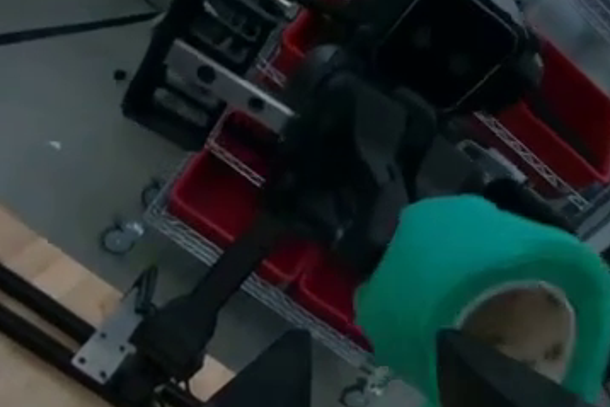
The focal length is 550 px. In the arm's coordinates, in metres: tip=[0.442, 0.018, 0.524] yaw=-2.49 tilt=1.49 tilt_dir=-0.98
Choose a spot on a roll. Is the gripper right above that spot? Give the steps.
Roll: pixel (477, 261)
Spot straight below the gripper: below the image
Offset right in the image ≈ 0.015 m
Offset up in the image ≈ 0.024 m
Image right, in the arm's axes = (cos(yaw), sin(yaw)) = (cos(-2.49), sin(-2.49)) = (-0.795, -0.606)
Image up, in the arm's axes = (-sin(yaw), cos(yaw)) = (0.606, -0.795)
Move = offset right × image right + offset up × image up = 0.015 × (-0.795, -0.606) + 0.024 × (0.606, -0.795) = (0.003, -0.028) m
Goal = tip + move = (0.442, 0.018) + (0.003, -0.028) = (0.445, -0.010) m
Length of the move = √(0.003² + (-0.028)²) = 0.028 m
Lined up (within 0.02 m)? 0.028 ≥ 0.02, so no
